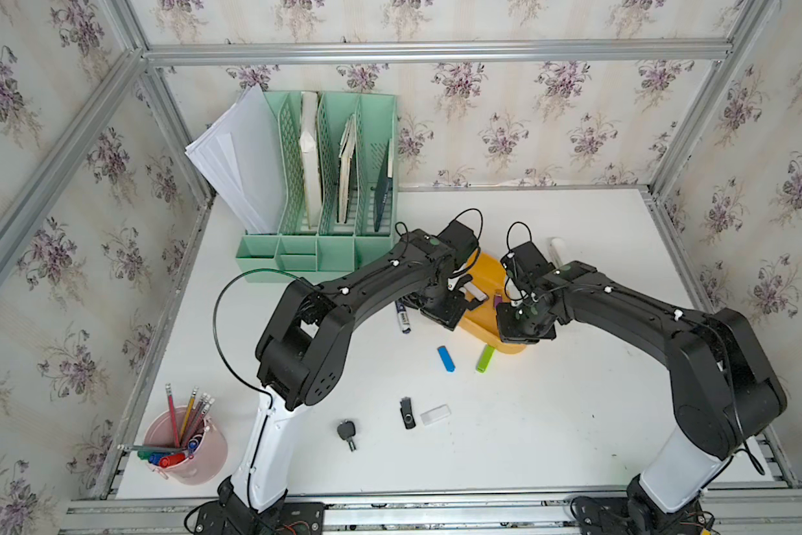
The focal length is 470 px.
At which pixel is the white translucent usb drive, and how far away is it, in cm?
(437, 412), 86.7 cm
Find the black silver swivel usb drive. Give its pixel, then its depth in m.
(406, 405), 0.873 m
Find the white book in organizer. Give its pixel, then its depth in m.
(313, 211), 1.075 m
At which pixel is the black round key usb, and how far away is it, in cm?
(345, 430), 81.5 cm
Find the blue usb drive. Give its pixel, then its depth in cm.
(443, 351), 94.5 cm
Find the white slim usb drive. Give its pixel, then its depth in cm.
(474, 404), 88.2 cm
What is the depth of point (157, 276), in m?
1.026
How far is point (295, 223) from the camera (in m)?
1.148
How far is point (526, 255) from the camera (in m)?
0.761
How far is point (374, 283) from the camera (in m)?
0.608
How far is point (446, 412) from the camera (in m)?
0.864
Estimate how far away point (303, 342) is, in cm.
55.9
